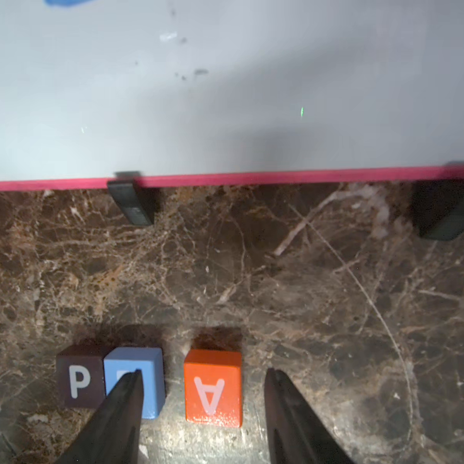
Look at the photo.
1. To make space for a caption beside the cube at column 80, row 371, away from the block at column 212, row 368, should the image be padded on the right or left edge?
left
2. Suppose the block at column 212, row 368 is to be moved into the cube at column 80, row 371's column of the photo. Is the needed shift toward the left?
yes
